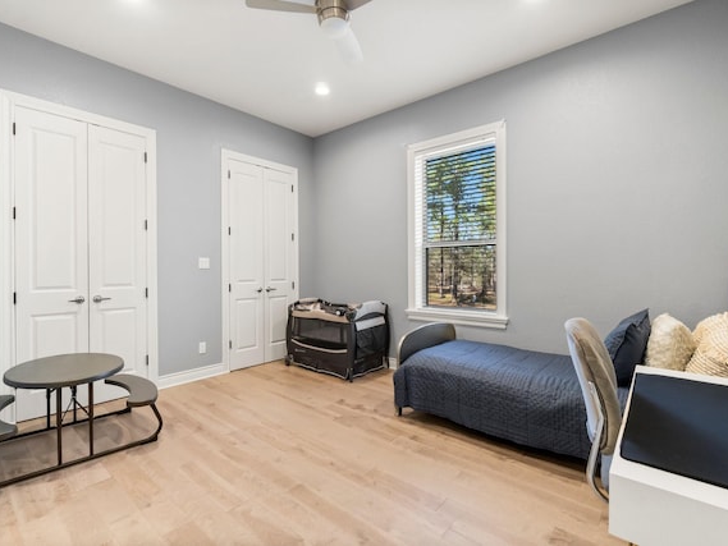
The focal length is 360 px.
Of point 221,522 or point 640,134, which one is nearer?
point 221,522

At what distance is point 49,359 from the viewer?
2438 mm

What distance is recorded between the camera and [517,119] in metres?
3.28

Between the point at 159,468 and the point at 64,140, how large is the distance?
2.69 m

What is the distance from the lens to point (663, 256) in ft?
8.68

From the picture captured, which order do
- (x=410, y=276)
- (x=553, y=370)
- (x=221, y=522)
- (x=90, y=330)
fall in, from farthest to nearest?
(x=410, y=276) > (x=90, y=330) > (x=553, y=370) > (x=221, y=522)

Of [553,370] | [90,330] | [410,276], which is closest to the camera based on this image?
[553,370]

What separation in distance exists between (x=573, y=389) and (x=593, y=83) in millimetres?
2365

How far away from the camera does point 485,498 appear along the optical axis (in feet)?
6.18

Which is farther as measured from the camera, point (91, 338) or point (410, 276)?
point (410, 276)

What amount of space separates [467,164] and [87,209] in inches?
138

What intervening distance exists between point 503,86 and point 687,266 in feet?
6.82

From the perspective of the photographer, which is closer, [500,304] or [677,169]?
[677,169]

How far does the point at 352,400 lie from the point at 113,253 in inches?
98.9

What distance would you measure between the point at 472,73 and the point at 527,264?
6.04ft

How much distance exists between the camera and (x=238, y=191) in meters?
4.12

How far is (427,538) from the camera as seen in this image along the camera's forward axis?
1595mm

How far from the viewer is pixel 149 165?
11.1ft

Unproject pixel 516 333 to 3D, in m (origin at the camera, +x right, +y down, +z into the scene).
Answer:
(1.36, 0.54, 3.30)

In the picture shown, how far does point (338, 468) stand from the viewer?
2136mm

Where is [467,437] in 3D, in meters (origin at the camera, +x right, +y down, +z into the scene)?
(0.73, 1.17, 2.58)

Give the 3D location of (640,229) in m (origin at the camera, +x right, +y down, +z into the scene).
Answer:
(2.03, -0.32, 2.73)

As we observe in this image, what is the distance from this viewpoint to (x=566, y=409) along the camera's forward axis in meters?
2.16
